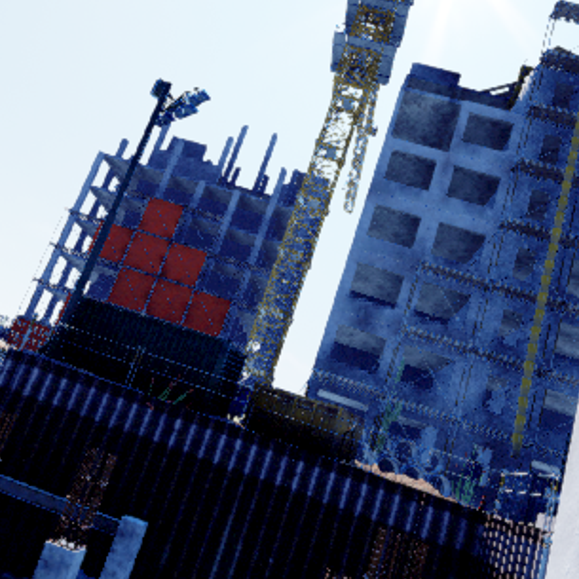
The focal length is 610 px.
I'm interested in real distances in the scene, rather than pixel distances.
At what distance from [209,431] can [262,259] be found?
51.8m

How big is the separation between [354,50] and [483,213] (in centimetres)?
2461

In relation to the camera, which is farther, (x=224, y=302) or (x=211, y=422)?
(x=224, y=302)

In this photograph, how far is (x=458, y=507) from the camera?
1842cm

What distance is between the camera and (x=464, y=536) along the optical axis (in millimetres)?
18118

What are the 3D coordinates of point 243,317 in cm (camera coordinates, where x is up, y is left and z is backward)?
(-295, 491, -6429)

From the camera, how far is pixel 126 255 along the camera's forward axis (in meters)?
67.1

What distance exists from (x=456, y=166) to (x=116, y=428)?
91.9 feet

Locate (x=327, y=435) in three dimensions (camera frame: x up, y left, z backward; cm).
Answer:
(-470, -120, -1984)

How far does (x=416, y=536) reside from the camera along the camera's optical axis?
59.7 feet

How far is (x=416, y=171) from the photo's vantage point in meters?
41.8

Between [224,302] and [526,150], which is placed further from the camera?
[224,302]

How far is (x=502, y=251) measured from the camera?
3702 centimetres

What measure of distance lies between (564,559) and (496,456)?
34235 millimetres

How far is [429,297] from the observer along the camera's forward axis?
40.5m

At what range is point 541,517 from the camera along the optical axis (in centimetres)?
1575

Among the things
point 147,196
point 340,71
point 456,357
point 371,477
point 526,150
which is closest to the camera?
point 371,477

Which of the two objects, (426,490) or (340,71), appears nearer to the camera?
(426,490)

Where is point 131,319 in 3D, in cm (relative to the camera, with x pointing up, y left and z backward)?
(-107, 566, -2157)

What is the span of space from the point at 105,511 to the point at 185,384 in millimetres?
4587

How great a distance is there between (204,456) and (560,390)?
2390 centimetres

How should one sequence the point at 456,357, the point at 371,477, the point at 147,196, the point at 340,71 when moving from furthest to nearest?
the point at 147,196, the point at 340,71, the point at 456,357, the point at 371,477

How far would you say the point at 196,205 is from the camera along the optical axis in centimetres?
6453
